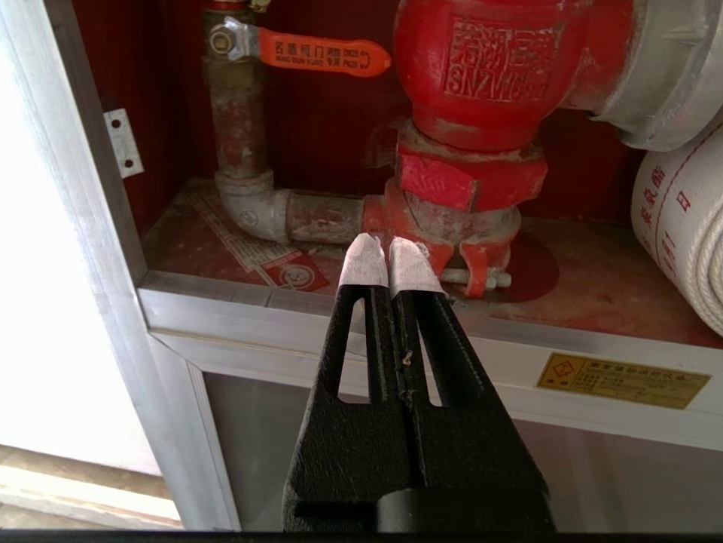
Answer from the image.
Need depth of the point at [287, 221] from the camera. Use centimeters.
35.4 cm.
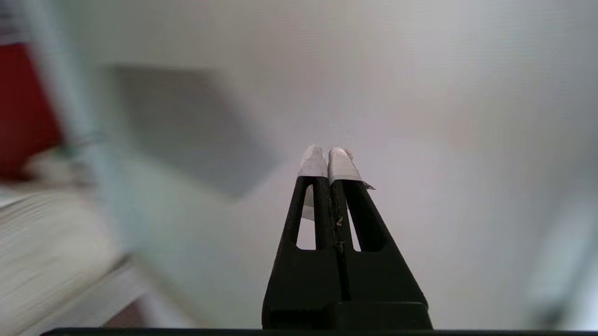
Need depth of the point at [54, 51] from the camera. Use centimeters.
40.6 cm.
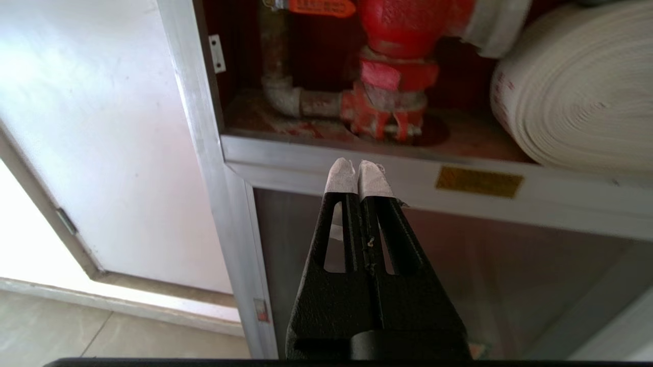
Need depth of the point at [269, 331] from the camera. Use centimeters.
71.5 cm.
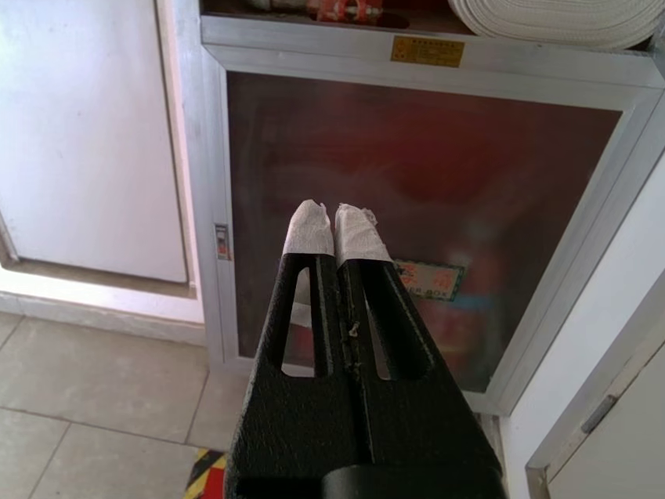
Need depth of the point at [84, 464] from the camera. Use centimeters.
115.3 cm.
